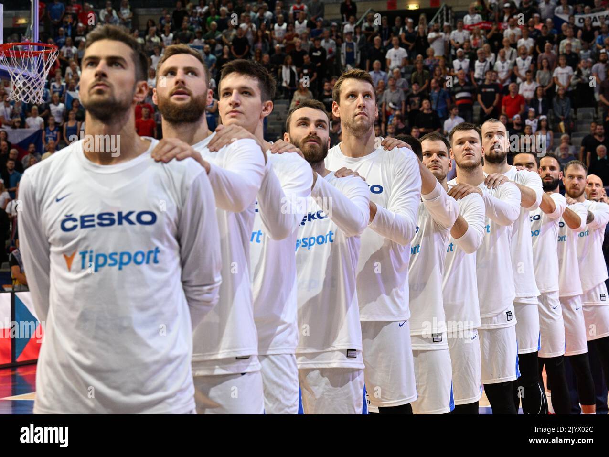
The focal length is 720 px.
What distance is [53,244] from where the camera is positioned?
8.91 ft

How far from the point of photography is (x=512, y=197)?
6.08 m

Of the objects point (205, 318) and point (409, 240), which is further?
point (409, 240)

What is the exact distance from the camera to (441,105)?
15398 mm

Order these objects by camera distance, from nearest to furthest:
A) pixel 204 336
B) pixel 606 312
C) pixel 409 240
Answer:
1. pixel 204 336
2. pixel 409 240
3. pixel 606 312

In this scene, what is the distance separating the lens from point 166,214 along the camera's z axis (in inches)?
106

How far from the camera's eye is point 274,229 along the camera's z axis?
3543mm

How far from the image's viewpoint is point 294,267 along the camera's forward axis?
387 centimetres

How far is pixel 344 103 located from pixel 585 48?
1315 centimetres

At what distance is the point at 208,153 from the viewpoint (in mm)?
3455

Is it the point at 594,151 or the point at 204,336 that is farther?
the point at 594,151

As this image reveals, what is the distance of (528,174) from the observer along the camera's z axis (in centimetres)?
683

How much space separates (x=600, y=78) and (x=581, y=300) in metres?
9.05

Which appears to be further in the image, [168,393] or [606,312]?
[606,312]

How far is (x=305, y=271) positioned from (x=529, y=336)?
3.04 m

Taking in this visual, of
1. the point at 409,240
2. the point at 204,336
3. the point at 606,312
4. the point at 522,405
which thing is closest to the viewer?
the point at 204,336

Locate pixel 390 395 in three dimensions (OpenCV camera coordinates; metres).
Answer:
(0.54, 1.04, 4.52)

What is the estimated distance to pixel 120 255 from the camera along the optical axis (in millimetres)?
2619

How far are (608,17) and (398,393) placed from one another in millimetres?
15140

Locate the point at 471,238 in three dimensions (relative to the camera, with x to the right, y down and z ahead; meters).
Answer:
(1.23, 0.07, 5.33)

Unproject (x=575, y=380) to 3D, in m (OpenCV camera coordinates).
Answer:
(3.11, 1.74, 8.26)

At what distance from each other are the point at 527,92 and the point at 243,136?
1303cm
